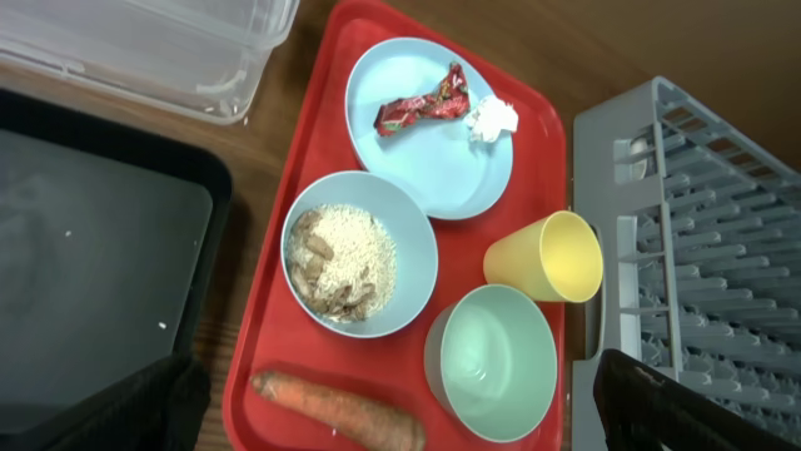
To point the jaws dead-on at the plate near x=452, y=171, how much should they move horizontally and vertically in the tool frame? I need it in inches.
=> Go 2.0 inches right and 2.2 inches down.
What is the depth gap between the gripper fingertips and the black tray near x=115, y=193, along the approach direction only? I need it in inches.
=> It's 6.8 inches.
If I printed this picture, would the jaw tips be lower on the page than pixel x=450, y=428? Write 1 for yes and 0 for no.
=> 0.
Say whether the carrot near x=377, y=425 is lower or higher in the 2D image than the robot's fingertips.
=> The carrot near x=377, y=425 is lower in the 2D image.
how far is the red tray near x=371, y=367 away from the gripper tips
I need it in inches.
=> About 9.2 inches.
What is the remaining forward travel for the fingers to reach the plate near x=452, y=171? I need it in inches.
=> Estimated 12.3 inches.
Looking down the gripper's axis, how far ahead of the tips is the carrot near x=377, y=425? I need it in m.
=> 0.117 metres or so.
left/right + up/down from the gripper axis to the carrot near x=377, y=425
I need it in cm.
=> Go 1.6 centimetres left and 17.1 centimetres down.
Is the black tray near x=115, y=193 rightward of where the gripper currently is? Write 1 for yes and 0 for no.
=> 0
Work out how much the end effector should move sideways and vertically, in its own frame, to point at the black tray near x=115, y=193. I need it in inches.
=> Shift 7.3 inches left and 0.9 inches down.
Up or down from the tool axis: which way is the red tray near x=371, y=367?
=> Move down.
